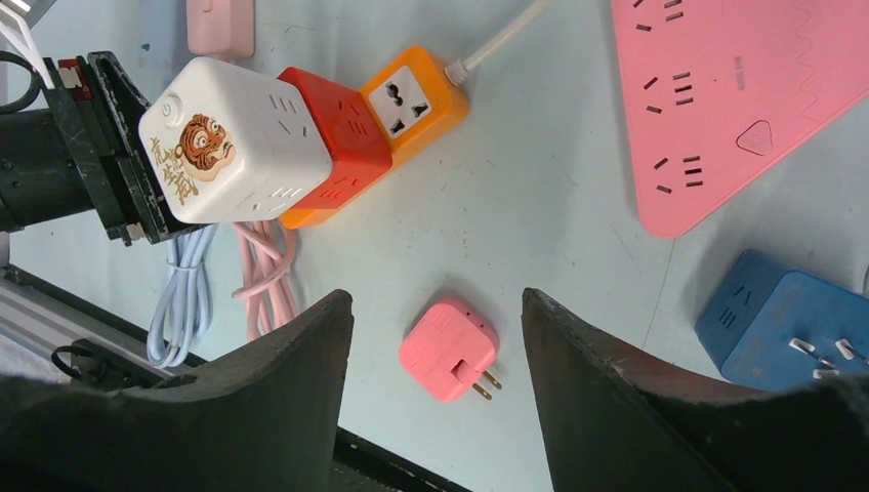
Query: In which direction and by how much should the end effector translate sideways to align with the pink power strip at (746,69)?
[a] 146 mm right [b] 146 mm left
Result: a
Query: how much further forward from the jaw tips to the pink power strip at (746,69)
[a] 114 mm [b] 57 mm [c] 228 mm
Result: a
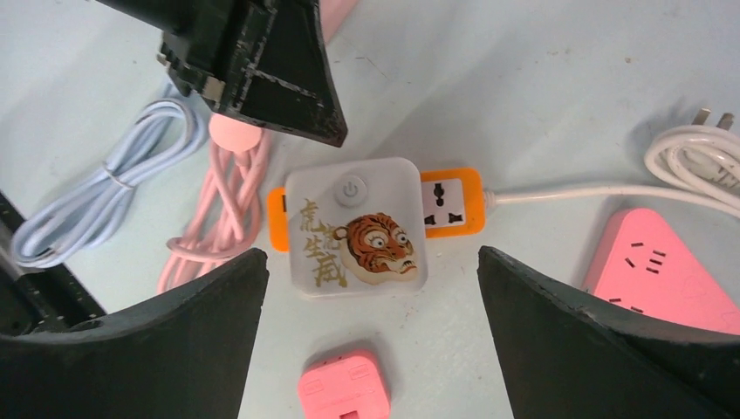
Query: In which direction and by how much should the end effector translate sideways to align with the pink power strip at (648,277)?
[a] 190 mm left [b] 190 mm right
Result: b
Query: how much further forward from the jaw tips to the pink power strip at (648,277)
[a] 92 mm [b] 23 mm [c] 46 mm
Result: c
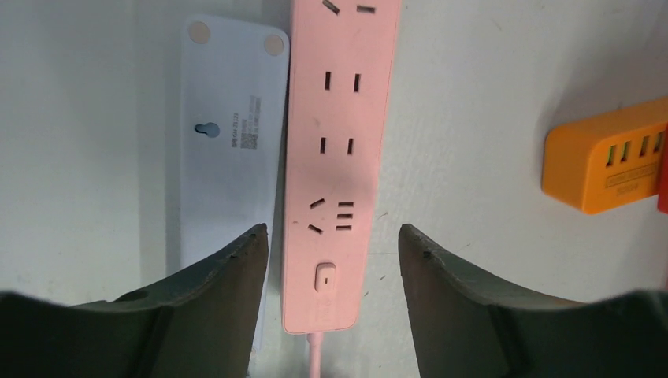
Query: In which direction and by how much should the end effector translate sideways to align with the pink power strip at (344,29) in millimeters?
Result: 5 mm right
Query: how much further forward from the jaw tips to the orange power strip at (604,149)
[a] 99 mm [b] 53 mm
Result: b
